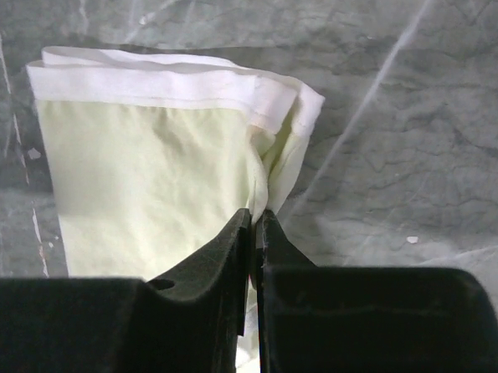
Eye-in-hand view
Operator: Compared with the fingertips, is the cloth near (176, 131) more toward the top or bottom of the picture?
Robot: top
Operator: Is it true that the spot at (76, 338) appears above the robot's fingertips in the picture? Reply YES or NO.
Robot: NO
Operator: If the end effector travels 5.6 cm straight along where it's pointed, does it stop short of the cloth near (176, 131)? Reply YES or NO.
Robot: NO
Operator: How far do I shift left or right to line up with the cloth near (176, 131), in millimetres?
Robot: 38 to the left
